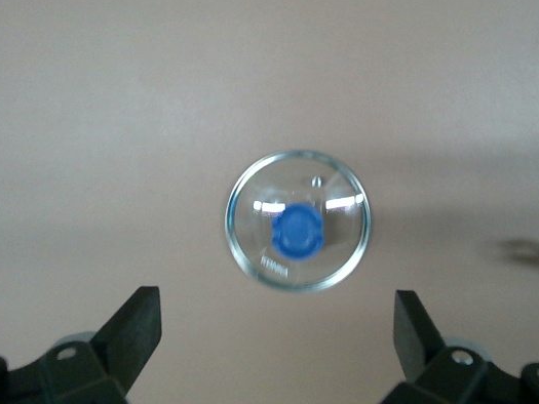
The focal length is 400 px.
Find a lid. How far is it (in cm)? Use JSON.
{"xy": [298, 209], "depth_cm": 42.9}
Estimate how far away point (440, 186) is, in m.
0.48
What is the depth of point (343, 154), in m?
0.48
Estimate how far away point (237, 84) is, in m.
0.47
